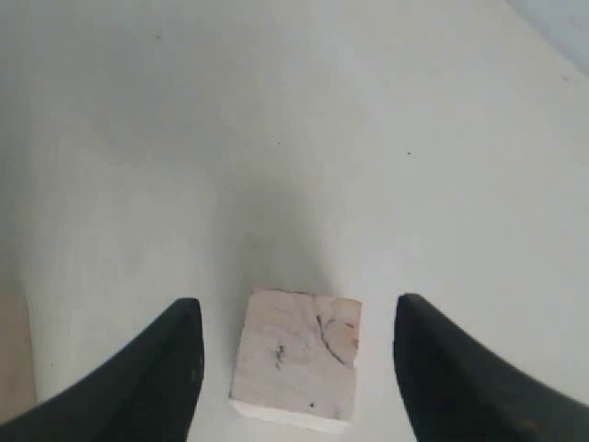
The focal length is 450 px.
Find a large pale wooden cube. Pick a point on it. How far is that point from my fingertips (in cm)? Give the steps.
Where the fingertips would meet: pixel (299, 331), depth ≈ 12.0 cm
Large pale wooden cube: pixel (295, 367), depth ≈ 15.3 cm
Forward = object depth − fingertip depth = 15.3 − 12.0 = 3.3 cm
Right of the fingertips ≈ -0.1 cm
Down from the fingertips ≈ 2.1 cm
Total distance = √(forward² + right² + down²) = √(3.3² + (-0.1)² + 2.1²) = 3.9 cm
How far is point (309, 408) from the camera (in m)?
0.146
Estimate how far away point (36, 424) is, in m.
0.066
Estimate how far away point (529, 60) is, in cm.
29.1
